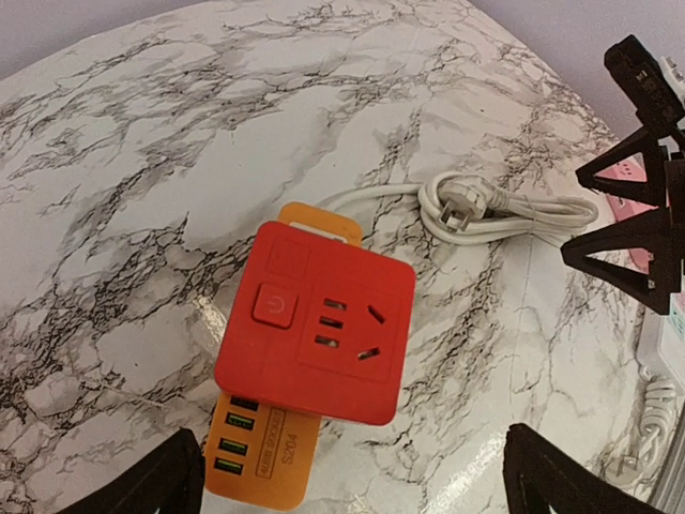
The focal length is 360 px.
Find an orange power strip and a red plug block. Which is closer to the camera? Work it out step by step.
Orange power strip: pixel (260, 449), depth ≈ 14.4 cm
Red plug block: pixel (315, 343), depth ≈ 11.1 cm
Comparison: 11.1 < 14.4
Closer: red plug block
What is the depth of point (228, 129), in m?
0.252
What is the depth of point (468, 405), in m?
0.209
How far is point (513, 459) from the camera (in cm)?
8.5
